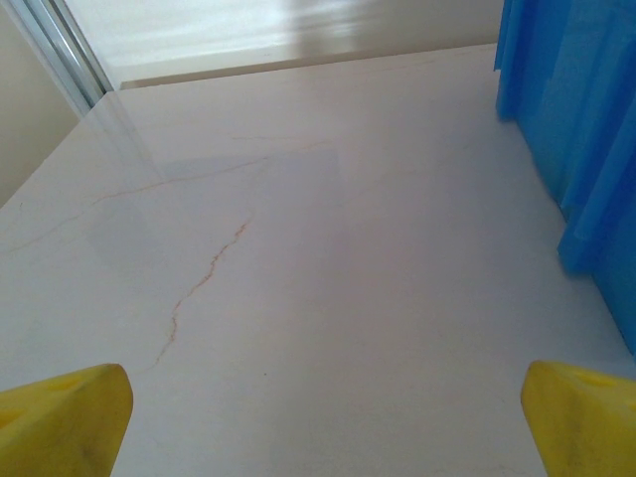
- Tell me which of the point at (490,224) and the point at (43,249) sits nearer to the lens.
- The point at (490,224)
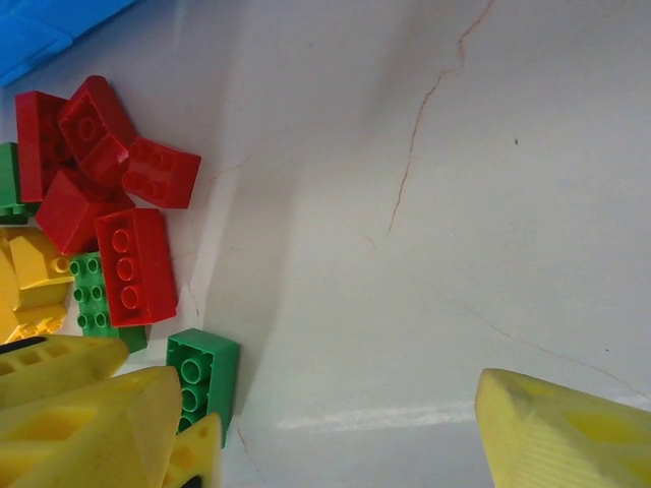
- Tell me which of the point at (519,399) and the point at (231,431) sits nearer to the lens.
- The point at (519,399)
